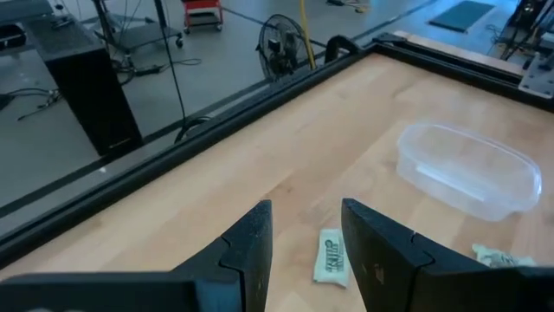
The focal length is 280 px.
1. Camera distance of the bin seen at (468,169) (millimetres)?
366
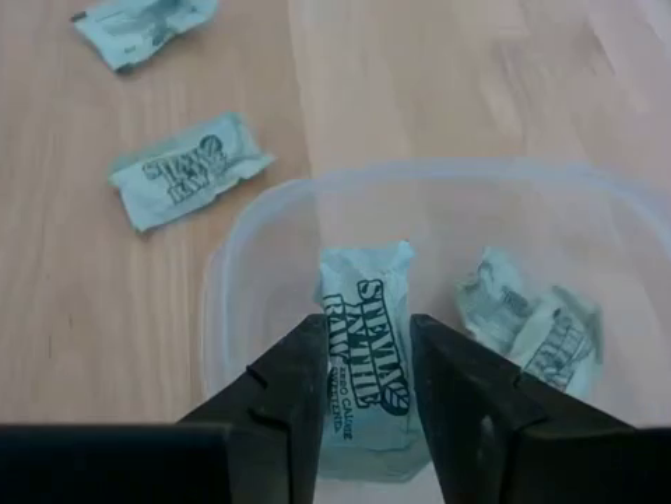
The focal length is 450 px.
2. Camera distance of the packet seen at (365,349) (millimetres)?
97
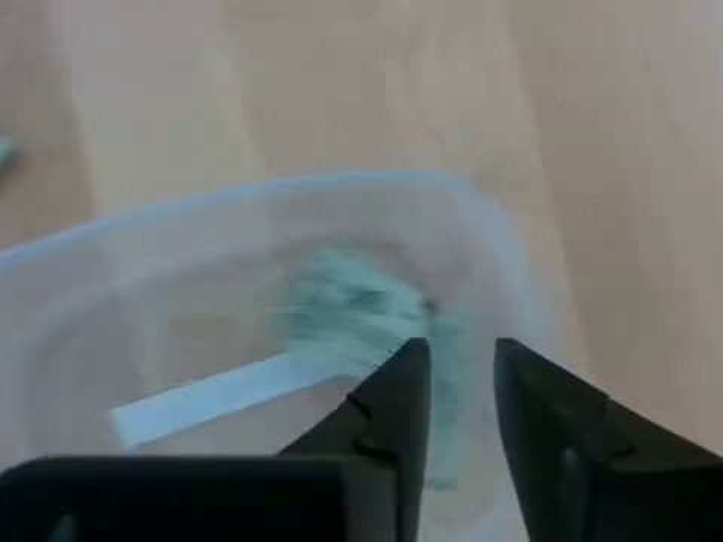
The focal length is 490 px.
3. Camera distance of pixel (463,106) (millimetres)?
159
